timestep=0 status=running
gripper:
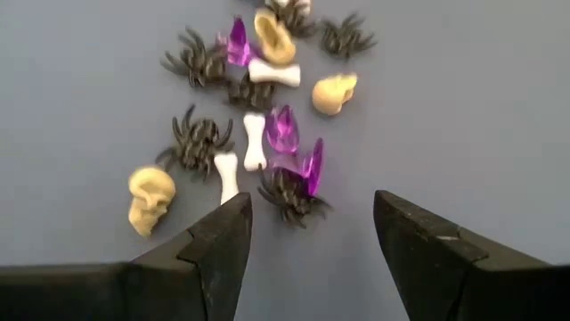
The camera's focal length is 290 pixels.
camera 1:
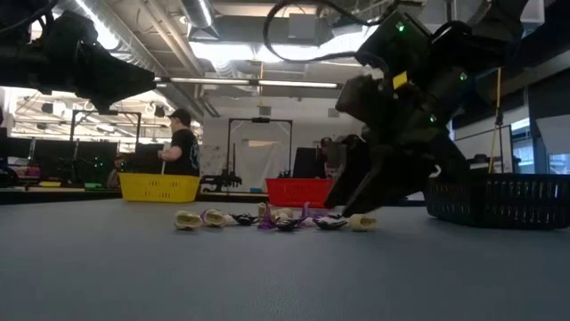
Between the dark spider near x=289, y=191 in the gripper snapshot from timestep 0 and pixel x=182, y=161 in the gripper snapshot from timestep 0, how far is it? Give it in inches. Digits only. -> 1.8
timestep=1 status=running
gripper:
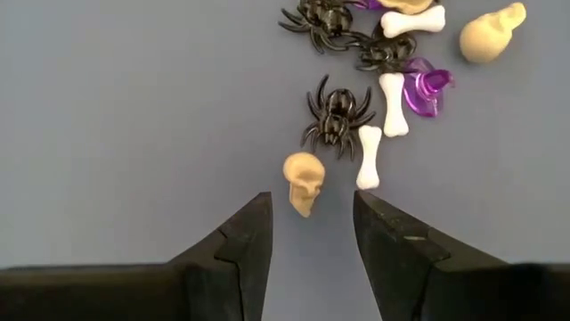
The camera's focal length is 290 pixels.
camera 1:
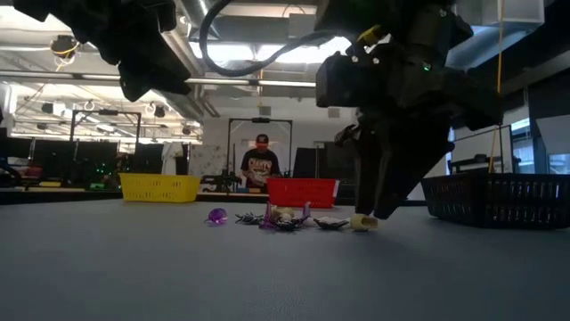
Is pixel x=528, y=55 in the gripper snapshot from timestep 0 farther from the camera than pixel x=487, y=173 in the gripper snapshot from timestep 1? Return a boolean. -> True
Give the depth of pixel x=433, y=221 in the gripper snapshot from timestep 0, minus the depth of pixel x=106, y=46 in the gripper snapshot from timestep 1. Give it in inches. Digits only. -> -1.8
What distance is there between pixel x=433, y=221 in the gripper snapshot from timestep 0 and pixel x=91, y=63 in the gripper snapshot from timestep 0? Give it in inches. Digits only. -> 5.9
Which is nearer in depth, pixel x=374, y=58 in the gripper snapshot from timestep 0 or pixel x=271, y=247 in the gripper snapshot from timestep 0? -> pixel x=271, y=247 in the gripper snapshot from timestep 0
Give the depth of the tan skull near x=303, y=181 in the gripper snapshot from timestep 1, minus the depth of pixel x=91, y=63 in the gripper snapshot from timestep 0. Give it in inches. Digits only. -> -0.8
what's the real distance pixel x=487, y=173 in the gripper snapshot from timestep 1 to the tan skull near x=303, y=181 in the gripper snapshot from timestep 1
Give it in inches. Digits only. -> 2.9
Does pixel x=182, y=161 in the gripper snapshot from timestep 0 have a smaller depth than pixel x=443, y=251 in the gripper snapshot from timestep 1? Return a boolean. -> False
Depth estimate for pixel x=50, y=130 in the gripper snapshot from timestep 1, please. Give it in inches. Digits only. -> 4.9
